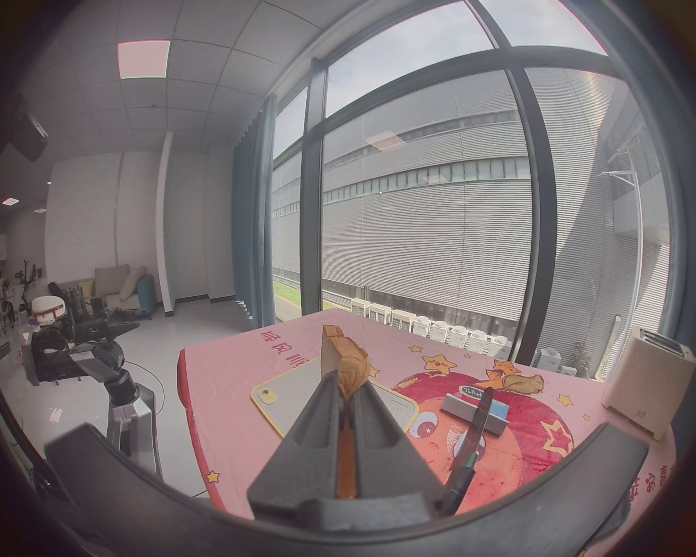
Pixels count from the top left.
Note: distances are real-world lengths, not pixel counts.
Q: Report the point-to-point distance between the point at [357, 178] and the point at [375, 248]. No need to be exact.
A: 43cm
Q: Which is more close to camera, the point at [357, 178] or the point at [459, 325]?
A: The point at [459, 325] is the nearer one.
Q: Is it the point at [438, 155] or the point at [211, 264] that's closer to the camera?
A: It looks like the point at [438, 155] is nearer.
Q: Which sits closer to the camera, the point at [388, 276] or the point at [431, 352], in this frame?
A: That would be the point at [431, 352].
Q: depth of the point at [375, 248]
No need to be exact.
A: About 99cm from the camera.
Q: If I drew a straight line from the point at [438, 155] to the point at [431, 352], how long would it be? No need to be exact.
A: Around 77cm.
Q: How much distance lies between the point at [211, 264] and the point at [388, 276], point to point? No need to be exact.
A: Just about 346cm.
